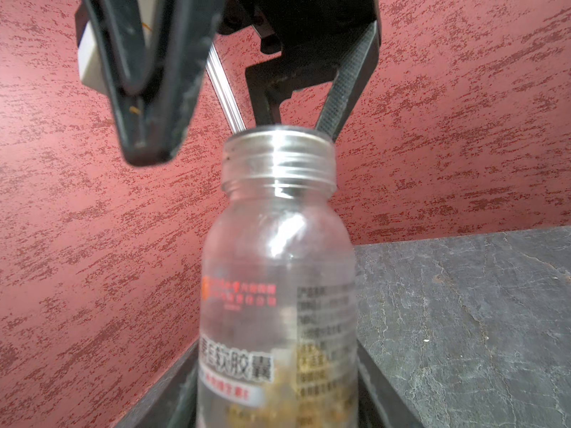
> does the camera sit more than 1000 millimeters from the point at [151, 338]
No
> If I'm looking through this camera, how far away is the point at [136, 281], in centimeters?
46.8 centimeters
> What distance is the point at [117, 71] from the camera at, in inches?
2.0 inches
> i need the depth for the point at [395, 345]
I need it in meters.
0.338 meters
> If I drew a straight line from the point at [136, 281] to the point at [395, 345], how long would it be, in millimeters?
469 millimeters
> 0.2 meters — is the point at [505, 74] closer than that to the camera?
No
